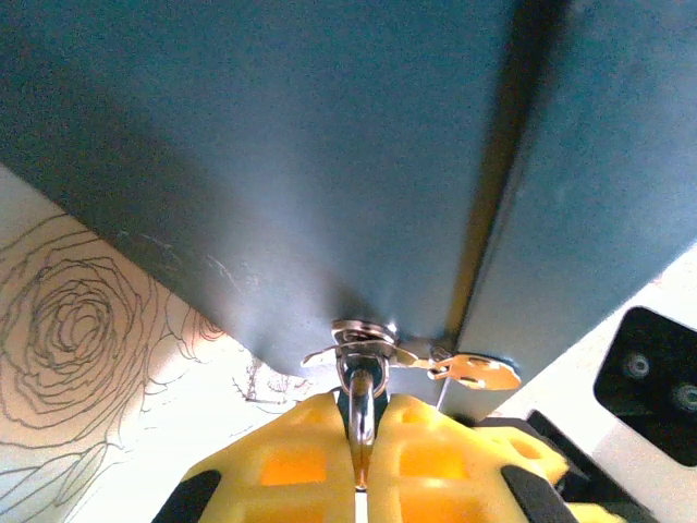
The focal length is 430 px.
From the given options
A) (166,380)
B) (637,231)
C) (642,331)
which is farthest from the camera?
(642,331)

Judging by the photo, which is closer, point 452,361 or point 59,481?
point 59,481

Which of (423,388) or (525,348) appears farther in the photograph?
(423,388)

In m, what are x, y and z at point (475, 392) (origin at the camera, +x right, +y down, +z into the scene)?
(0.033, 0.035, 0.113)

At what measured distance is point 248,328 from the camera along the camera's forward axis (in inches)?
4.12

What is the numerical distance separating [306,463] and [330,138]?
55 millimetres

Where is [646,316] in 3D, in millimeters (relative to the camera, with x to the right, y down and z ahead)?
(108, 20, 154)

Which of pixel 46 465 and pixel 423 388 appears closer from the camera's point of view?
pixel 46 465

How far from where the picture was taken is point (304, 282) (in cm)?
7.6

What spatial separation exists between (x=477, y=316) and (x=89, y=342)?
0.066 m

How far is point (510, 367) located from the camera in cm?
9.0

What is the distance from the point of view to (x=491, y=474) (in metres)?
0.060

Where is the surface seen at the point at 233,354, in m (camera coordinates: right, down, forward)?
(-0.034, 0.026, 0.121)

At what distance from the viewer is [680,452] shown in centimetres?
13.8

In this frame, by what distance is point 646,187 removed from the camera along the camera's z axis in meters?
0.044

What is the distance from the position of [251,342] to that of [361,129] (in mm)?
84

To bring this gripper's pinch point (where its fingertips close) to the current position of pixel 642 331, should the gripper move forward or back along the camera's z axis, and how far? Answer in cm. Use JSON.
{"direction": "forward", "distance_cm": 6.1}

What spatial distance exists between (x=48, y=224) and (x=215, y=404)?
7.0cm

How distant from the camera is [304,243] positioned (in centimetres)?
6.5

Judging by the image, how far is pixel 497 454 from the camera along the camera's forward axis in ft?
0.215

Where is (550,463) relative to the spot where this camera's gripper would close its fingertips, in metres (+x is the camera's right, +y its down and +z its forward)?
(0.064, 0.032, 0.045)

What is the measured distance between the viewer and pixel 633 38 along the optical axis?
0.032 m

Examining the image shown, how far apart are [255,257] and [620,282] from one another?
5.5 cm

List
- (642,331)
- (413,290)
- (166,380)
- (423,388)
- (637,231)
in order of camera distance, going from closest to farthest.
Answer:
(637,231), (413,290), (166,380), (423,388), (642,331)

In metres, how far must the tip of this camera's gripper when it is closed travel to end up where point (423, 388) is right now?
0.030

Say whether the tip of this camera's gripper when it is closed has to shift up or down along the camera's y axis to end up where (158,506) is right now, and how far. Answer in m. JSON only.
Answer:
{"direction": "down", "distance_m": 0.021}

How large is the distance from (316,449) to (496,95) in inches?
2.35
